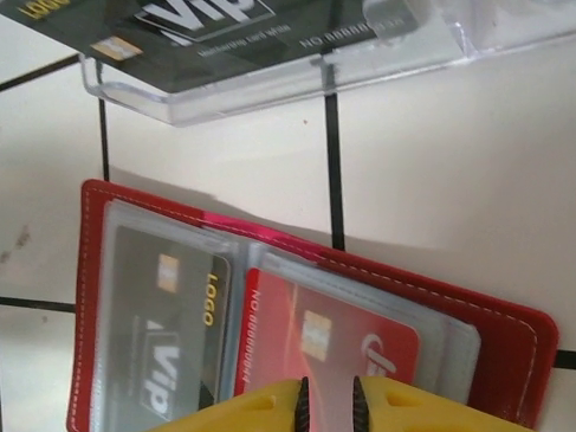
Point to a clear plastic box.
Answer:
(298,12)

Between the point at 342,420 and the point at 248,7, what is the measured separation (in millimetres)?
97

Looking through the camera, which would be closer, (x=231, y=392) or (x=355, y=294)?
(x=355, y=294)

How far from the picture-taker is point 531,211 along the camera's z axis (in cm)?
9.6

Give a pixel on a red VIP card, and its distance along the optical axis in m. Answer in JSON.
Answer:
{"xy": [286, 331], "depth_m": 0.120}

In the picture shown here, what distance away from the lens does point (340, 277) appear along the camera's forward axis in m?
0.12

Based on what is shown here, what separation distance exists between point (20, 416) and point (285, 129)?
0.652ft

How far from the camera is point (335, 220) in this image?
124 millimetres

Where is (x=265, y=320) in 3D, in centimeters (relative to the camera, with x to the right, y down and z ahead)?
(-0.6, 2.8, 12.5)

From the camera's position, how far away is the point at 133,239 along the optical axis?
6.22 inches

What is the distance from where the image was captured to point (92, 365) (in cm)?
17.7

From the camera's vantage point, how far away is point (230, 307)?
13.3cm

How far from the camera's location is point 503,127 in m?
0.10

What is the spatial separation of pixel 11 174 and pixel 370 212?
0.18 m

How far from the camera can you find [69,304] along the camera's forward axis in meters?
0.20

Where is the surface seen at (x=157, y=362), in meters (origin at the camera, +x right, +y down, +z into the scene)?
(-0.042, 0.048, 0.153)

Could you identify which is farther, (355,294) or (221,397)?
(221,397)

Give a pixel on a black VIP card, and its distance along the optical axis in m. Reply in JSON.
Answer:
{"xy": [162, 337], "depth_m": 0.151}

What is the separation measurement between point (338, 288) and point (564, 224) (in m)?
0.05

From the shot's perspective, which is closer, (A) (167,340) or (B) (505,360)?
(B) (505,360)
